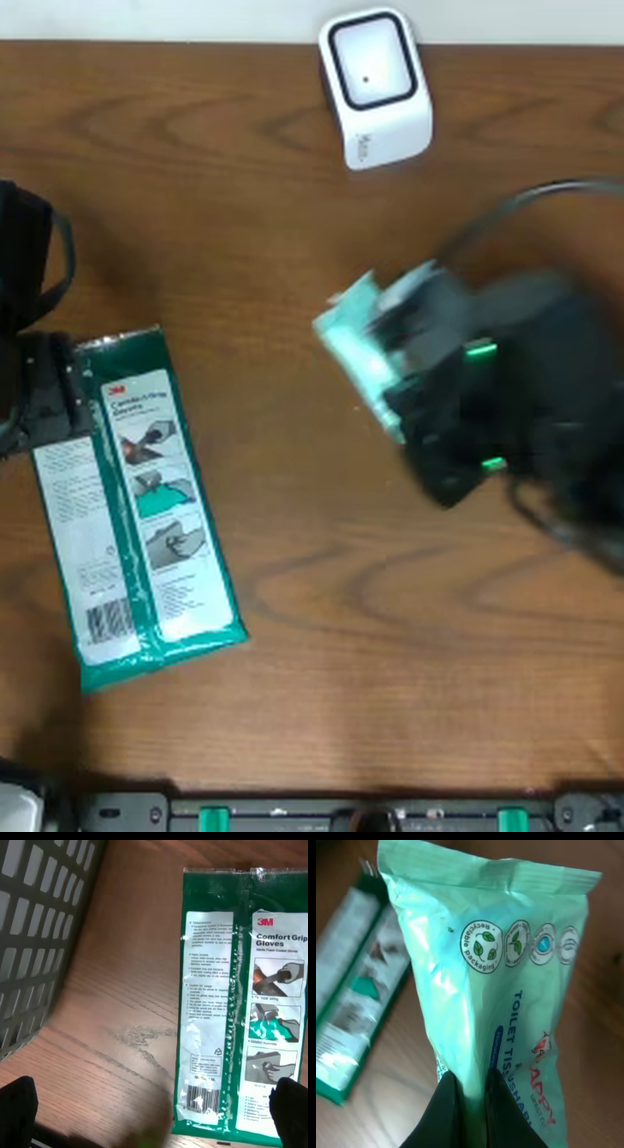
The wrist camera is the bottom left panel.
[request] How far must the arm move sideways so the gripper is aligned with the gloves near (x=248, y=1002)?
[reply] 10.1 cm to the right
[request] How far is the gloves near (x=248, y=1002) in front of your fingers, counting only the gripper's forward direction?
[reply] around 18.4 cm
